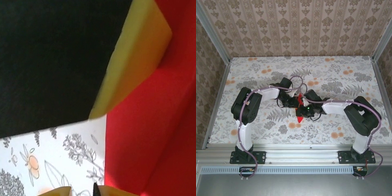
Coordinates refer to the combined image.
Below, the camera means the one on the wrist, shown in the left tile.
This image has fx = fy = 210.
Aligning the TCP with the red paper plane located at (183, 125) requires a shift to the right.
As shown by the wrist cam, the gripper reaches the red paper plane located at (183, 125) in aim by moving up.
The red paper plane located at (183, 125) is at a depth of 7.9 cm.
